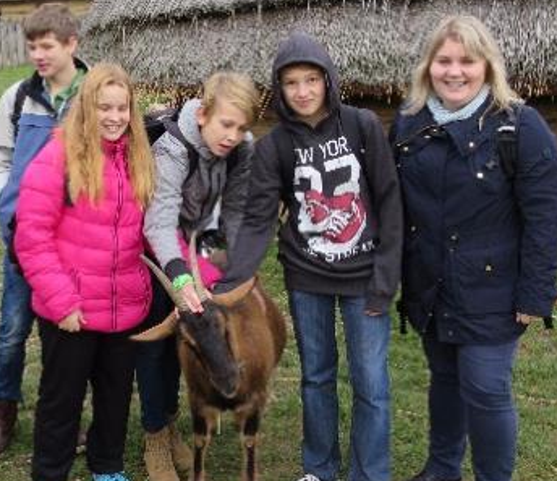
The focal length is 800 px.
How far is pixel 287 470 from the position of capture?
381cm

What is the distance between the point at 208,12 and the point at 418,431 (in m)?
4.06

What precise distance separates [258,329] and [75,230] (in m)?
0.98

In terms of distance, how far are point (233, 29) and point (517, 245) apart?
13.9 feet

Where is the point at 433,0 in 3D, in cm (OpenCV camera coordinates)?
(116, -180, 609)

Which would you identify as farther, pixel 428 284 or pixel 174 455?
pixel 174 455

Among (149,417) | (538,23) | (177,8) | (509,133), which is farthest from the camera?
(177,8)

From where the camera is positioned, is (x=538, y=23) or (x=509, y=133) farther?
(x=538, y=23)

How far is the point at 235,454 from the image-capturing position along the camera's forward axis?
3968 mm

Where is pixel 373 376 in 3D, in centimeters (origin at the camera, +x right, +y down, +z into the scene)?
(37, 53, 319)

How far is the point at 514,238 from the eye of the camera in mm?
3005

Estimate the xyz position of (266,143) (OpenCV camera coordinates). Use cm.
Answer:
(-5, -38, 312)

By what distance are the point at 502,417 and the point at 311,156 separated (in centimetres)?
122

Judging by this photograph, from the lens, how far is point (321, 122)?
308 centimetres

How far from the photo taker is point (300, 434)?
416 cm

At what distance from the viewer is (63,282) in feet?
9.75

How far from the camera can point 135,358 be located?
11.1 feet

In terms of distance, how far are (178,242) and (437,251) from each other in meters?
1.00

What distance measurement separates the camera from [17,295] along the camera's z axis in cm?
362

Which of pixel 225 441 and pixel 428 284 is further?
pixel 225 441

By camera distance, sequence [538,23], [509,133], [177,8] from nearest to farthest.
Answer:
1. [509,133]
2. [538,23]
3. [177,8]

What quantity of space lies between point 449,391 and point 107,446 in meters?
1.47

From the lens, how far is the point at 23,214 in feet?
9.69
